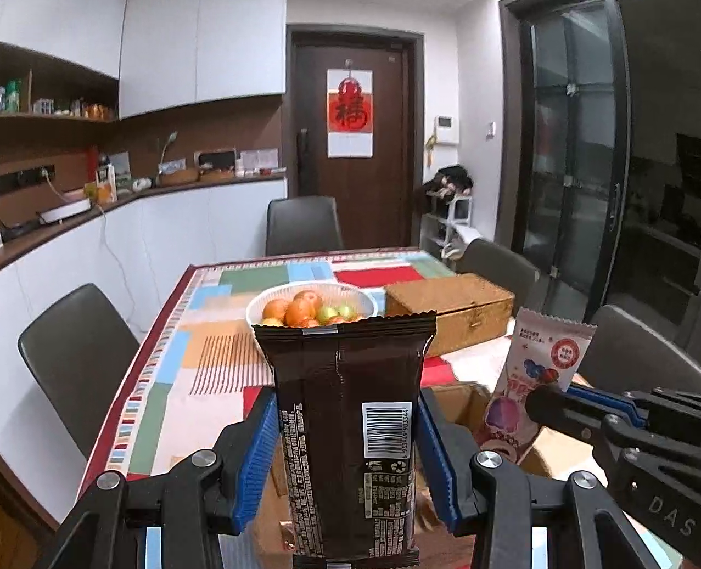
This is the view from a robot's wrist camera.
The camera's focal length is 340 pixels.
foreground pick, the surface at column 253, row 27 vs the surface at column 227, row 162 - the surface at column 253, row 27
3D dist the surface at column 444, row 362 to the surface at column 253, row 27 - 198.0 cm
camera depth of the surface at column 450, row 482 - 6.8 cm
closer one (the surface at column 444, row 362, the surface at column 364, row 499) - the surface at column 364, row 499
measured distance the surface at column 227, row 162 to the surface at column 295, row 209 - 65.6 cm
